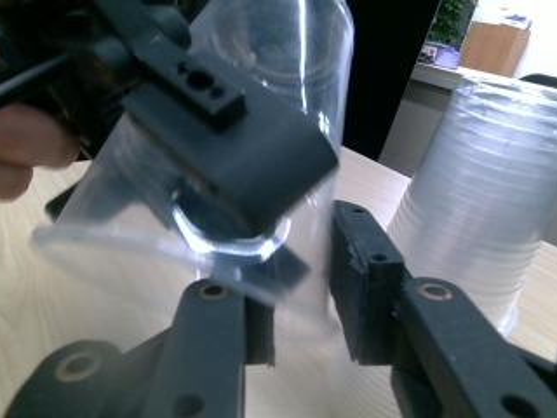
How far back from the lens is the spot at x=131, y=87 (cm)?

Around 8.1 cm

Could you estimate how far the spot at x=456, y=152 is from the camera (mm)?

Around 149 mm

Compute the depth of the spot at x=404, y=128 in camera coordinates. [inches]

Around 69.6 in

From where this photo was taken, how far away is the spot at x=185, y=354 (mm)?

Around 55 mm

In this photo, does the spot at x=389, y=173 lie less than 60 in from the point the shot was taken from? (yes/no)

Yes

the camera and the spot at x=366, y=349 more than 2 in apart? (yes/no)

Yes

